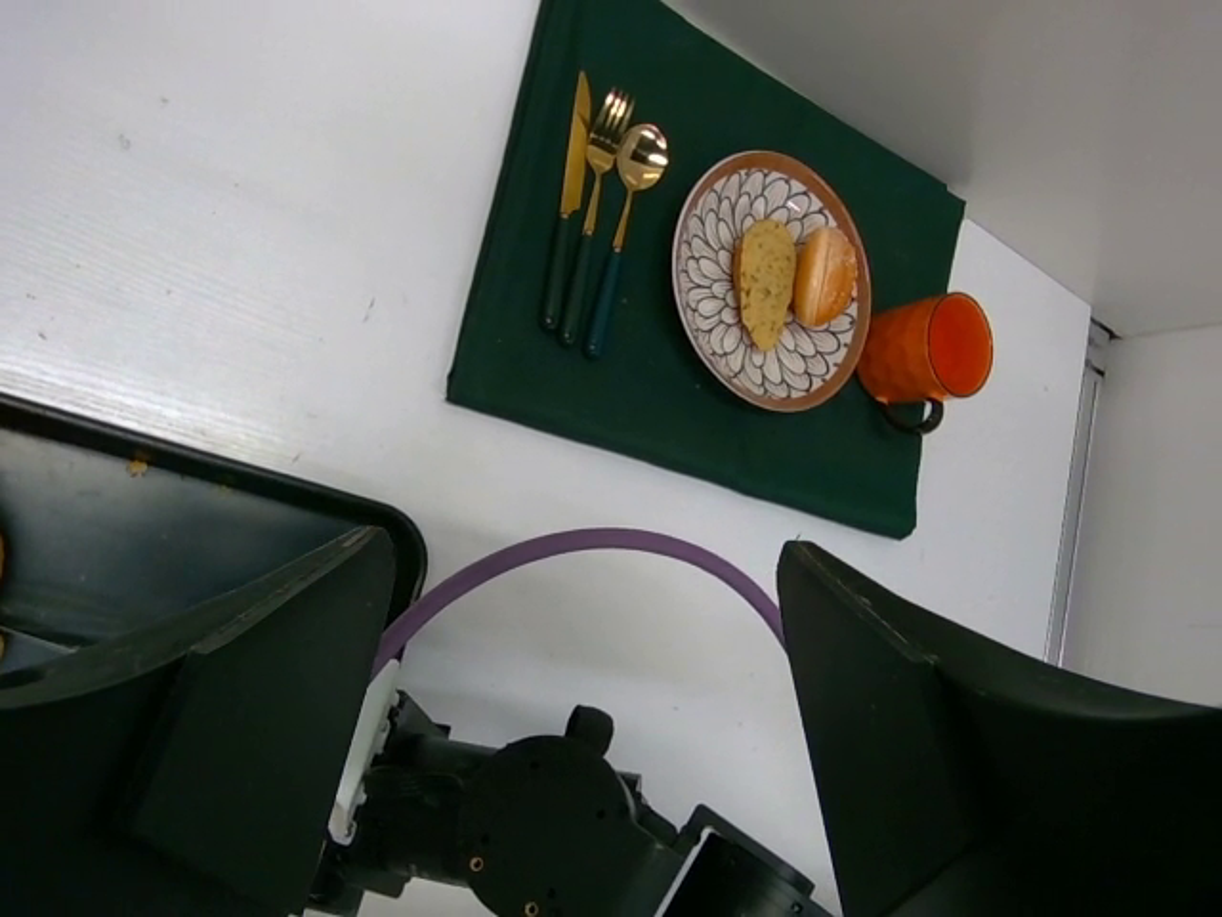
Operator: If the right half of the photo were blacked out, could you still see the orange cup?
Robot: no
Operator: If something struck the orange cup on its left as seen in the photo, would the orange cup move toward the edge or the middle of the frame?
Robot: the edge
